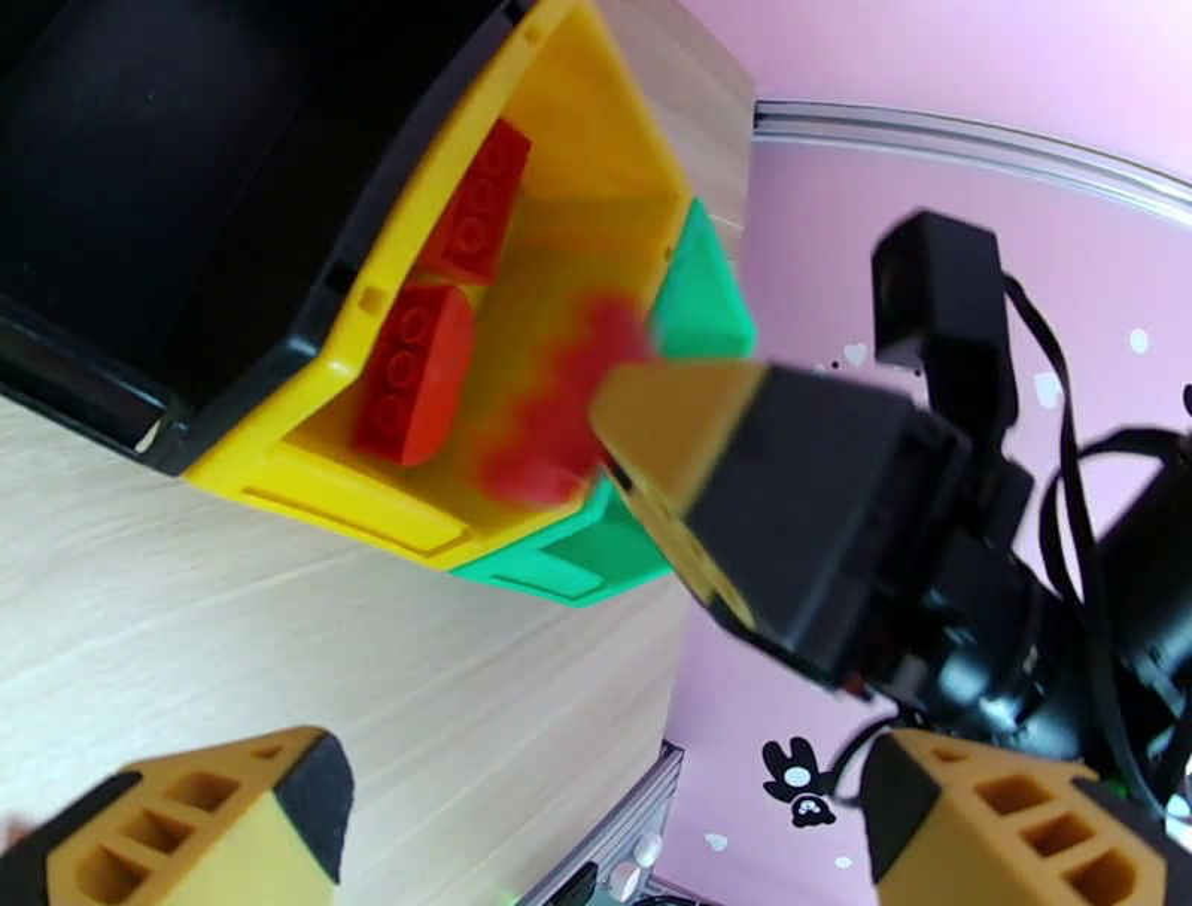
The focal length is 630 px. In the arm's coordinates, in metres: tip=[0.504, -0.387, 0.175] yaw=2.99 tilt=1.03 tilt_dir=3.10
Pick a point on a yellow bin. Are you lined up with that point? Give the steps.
Yellow bin: at (605, 192)
Spot straight below the gripper: (180, 518)
Error right in the picture ~ 0.178 m
Error up in the picture ~ 0.092 m
Picture right, in the arm's axes = (cos(yaw), sin(yaw)) = (cos(2.99), sin(2.99)) = (-0.989, 0.151)
Picture up, in the arm's axes = (-sin(yaw), cos(yaw)) = (-0.151, -0.989)
Move = error right * picture right + error up * picture up = 0.178 * (-0.989, 0.151) + 0.092 * (-0.151, -0.989) = (-0.190, -0.064) m
Target = tip + move = (0.504, -0.387) + (-0.190, -0.064) = (0.314, -0.451) m
Length of the move = sqrt((-0.190)**2 + (-0.064)**2) = 0.200 m
Lined up (within 0.02 m)? 0.200 >= 0.02, so no
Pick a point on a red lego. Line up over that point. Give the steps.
Red lego: at (416, 370)
Spot straight below the gripper: (180, 518)
Error right in the picture ~ 0.081 m
Error up in the picture ~ 0.033 m
Picture right, in the arm's axes = (cos(yaw), sin(yaw)) = (cos(2.99), sin(2.99)) = (-0.989, 0.151)
Picture up, in the arm's axes = (-sin(yaw), cos(yaw)) = (-0.151, -0.989)
Move = error right * picture right + error up * picture up = 0.081 * (-0.989, 0.151) + 0.033 * (-0.151, -0.989) = (-0.085, -0.020) m
Target = tip + move = (0.504, -0.387) + (-0.085, -0.020) = (0.419, -0.407) m
Length of the move = sqrt((-0.085)**2 + (-0.020)**2) = 0.087 m
Lined up before moving (within 0.02 m)? 0.087 >= 0.02, so no
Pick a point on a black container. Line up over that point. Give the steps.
Black container: at (209, 158)
Spot straight below the gripper: (180, 518)
Error right in the picture ~ 0.024 m
Error up in the picture ~ 0.110 m
Picture right, in the arm's axes = (cos(yaw), sin(yaw)) = (cos(2.99), sin(2.99)) = (-0.989, 0.151)
Picture up, in the arm's axes = (-sin(yaw), cos(yaw)) = (-0.151, -0.989)
Move = error right * picture right + error up * picture up = 0.024 * (-0.989, 0.151) + 0.110 * (-0.151, -0.989) = (-0.040, -0.105) m
Target = tip + move = (0.504, -0.387) + (-0.040, -0.105) = (0.464, -0.492) m
Length of the move = sqrt((-0.040)**2 + (-0.105)**2) = 0.112 m
Lined up before moving (within 0.02 m)? 0.112 >= 0.02, so no
